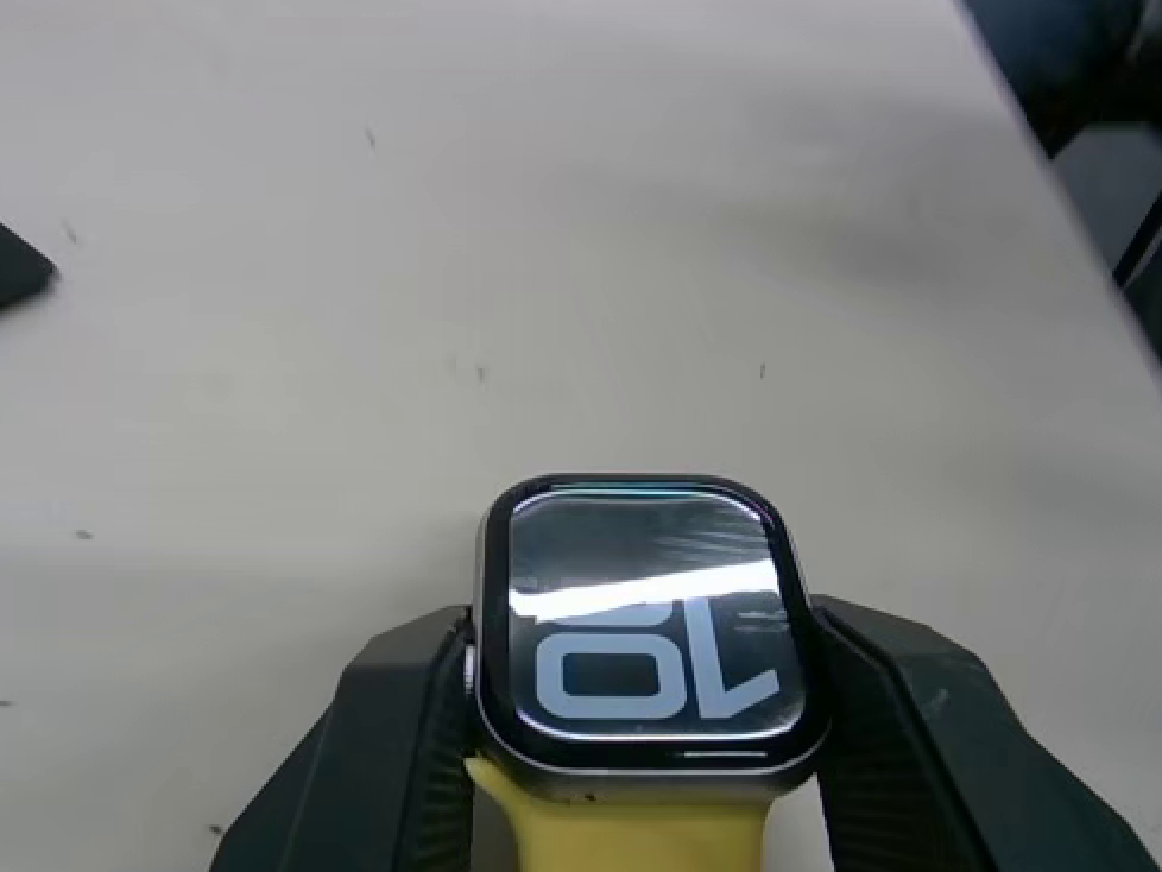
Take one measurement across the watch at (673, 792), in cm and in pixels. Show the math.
Real size ~ 2.8 cm
Opposite edges: (488, 792), (782, 792)
Apparent size = 782 - 488 = 294 px
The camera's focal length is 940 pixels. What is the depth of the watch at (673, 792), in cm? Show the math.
Depth = focal length * real size / apparent size = 940 * 2.8 / 294 = 9.0 cm
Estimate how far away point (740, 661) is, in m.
0.093
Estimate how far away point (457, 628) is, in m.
0.098
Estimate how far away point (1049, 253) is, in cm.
23.4
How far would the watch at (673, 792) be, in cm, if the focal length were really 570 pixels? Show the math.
Depth = focal length * real size / apparent size = 570 * 2.8 / 294 = 5.4 cm
